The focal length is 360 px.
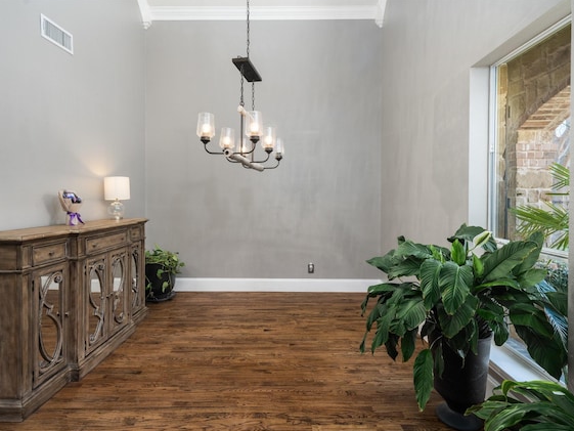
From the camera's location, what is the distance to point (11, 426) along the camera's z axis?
6.66 ft

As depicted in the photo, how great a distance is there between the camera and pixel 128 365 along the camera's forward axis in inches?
109

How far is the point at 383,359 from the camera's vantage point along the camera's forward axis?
2.96 m

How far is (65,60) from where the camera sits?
10.4 feet

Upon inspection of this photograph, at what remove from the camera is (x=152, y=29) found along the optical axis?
194 inches

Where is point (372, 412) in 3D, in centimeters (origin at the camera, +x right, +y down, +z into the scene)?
(53, 121, 224)

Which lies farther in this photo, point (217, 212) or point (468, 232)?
point (217, 212)

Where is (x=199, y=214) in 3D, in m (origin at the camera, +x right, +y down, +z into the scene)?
(-1.23, -0.01, 5.00)

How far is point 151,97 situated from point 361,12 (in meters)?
3.08

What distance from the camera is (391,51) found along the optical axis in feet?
14.8

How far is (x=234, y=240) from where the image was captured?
198 inches

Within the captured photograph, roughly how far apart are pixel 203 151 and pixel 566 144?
4.02 m

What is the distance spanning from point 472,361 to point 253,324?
2233 millimetres

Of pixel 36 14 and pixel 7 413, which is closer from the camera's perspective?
pixel 7 413

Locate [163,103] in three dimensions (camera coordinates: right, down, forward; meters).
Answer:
(-1.72, -1.54, 4.97)

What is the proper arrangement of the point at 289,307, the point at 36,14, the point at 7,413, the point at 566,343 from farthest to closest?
the point at 289,307, the point at 36,14, the point at 7,413, the point at 566,343

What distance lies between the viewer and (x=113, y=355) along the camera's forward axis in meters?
2.95

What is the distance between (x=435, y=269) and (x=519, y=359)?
1.09m

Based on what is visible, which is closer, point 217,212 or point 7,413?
point 7,413

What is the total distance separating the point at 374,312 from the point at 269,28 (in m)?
4.27

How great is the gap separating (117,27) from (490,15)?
151 inches

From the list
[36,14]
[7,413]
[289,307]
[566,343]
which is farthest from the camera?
[289,307]

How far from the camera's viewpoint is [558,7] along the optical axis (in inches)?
71.0
